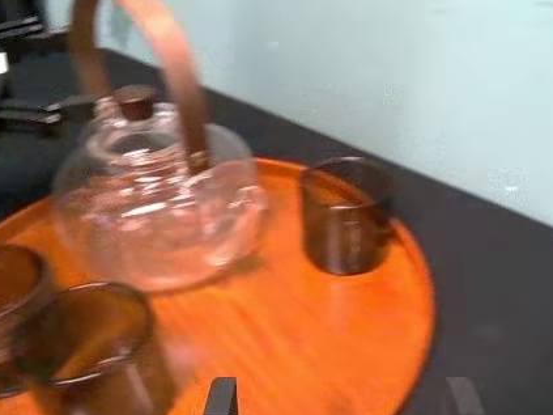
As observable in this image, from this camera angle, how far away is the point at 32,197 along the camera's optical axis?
19.33 inches

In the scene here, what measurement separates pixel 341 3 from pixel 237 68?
0.642 ft

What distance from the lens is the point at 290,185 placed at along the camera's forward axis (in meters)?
0.463

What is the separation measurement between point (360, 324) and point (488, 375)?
0.082m

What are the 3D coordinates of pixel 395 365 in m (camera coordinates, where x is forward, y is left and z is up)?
(0.290, -0.069, -0.092)

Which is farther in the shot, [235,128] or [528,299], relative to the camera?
[235,128]

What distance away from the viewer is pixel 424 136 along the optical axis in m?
0.483

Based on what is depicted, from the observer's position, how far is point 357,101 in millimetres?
531

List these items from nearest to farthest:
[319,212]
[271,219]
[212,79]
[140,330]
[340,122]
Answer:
[140,330], [319,212], [271,219], [340,122], [212,79]

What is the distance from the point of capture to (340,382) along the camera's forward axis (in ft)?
0.930

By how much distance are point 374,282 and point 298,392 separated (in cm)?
10.3

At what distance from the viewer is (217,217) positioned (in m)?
0.330

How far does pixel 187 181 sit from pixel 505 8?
27.1cm

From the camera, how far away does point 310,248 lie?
37.0 cm

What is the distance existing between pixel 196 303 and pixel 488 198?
0.910 feet

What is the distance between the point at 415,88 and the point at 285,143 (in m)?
0.147

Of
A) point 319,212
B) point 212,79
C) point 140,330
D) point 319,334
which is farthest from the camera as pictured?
point 212,79

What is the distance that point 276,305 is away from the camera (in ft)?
1.117

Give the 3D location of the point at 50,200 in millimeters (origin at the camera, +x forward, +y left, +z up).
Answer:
(441, 185, 5)

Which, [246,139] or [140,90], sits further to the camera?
[246,139]

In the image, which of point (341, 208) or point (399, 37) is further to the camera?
point (399, 37)

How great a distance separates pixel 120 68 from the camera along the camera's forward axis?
787 mm

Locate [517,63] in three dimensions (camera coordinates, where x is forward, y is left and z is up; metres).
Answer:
(0.392, -0.187, 0.112)
